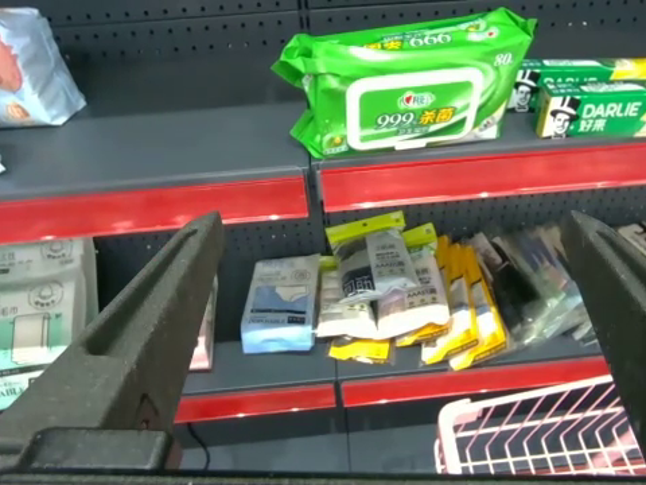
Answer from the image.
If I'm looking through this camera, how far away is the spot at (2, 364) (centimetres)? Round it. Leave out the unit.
73
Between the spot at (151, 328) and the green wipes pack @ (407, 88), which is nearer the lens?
spot at (151, 328)
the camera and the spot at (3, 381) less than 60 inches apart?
yes
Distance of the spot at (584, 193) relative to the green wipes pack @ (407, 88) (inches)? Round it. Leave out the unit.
24
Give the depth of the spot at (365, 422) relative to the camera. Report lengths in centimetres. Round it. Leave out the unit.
100
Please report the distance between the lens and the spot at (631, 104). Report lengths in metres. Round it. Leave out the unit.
0.37
